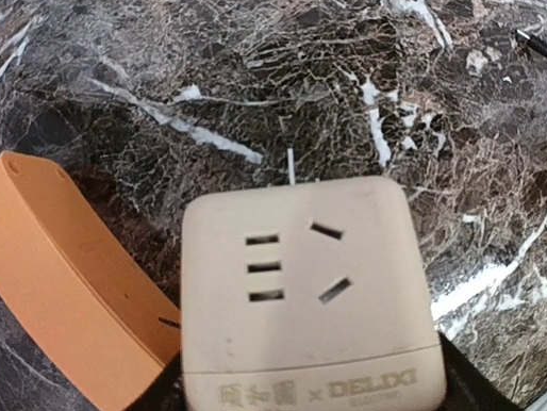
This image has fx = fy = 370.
**From the wrist cam's point of view, where is the plug located at (x=305, y=301) relative to the gripper's aim, horizontally and vertically?
Options: 1 cm to the left, 3 cm down | 1 cm to the left, 3 cm up**
1 cm to the left, 3 cm up

